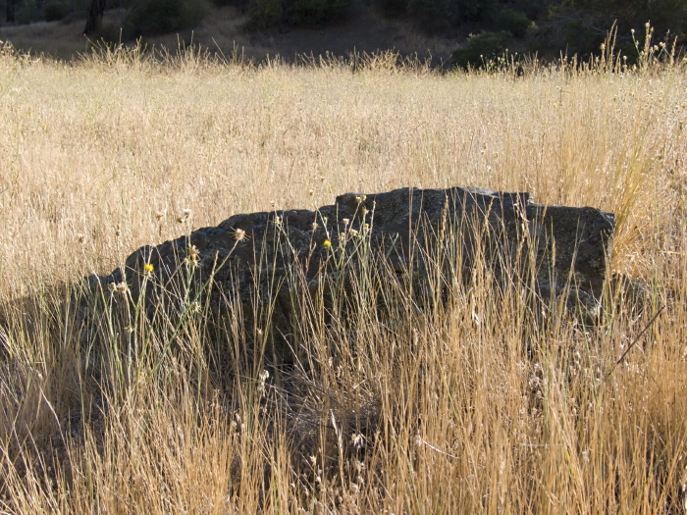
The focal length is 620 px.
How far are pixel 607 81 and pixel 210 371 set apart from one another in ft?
13.1

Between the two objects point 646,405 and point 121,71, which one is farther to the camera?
point 121,71

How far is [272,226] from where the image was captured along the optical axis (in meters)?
2.36

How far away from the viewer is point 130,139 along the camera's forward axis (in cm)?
550

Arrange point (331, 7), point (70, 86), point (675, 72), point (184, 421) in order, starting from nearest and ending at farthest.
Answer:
point (184, 421)
point (675, 72)
point (70, 86)
point (331, 7)

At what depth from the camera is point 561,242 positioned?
226 centimetres

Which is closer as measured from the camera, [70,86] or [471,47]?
[70,86]

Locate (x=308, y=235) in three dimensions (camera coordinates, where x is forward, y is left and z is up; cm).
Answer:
(233, 13, 8)

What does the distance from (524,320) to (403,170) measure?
2.32 metres

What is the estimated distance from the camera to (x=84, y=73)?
9578 mm

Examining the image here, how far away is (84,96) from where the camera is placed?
6.95 meters

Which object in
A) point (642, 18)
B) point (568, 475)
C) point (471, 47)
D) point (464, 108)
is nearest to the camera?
point (568, 475)

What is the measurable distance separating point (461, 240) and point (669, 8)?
465 inches

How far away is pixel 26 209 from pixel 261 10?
19.6 metres

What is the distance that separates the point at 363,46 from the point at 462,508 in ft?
67.2

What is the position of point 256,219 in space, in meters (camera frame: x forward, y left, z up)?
(2.38, 0.33, 0.15)

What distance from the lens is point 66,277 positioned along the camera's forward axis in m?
2.44

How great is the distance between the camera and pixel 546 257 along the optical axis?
222cm

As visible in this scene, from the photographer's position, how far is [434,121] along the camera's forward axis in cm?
600

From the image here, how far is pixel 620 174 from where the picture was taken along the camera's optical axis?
2955mm

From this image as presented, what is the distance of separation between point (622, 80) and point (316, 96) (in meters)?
4.19

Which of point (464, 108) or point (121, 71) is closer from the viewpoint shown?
point (464, 108)

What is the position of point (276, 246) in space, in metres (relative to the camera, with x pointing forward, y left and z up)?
(2.16, 0.23, 0.04)
